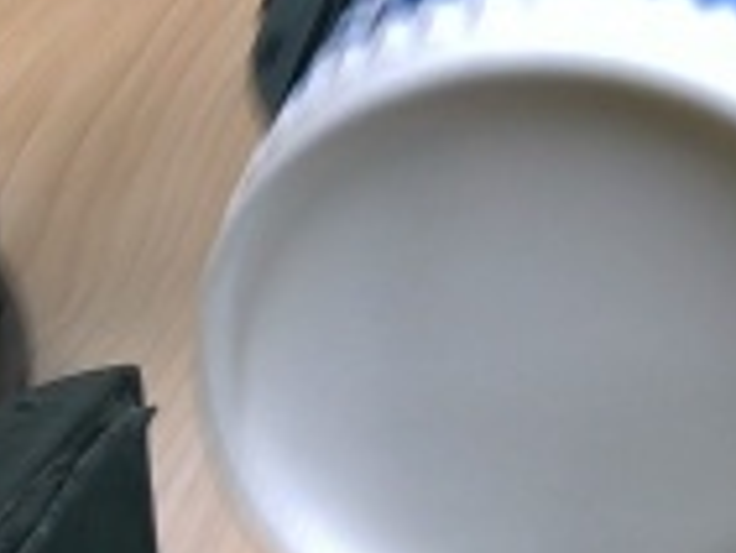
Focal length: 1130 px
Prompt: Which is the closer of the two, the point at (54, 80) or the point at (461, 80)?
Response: The point at (461, 80)

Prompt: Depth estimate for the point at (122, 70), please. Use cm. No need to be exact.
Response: 34 centimeters

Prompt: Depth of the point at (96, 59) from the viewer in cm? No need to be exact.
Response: 34 centimeters

